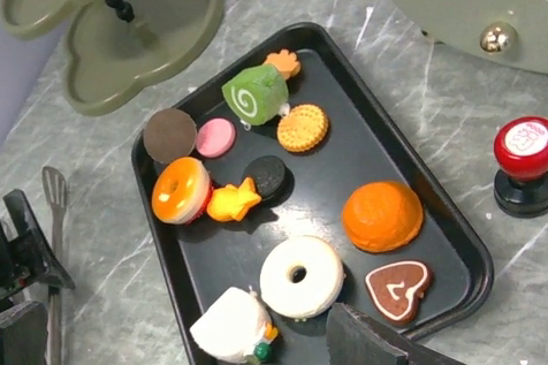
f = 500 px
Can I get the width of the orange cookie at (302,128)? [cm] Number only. 4.8
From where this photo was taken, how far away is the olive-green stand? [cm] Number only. 65.7
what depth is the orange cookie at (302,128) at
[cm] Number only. 46.7
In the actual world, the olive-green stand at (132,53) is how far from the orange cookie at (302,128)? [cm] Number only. 30.4
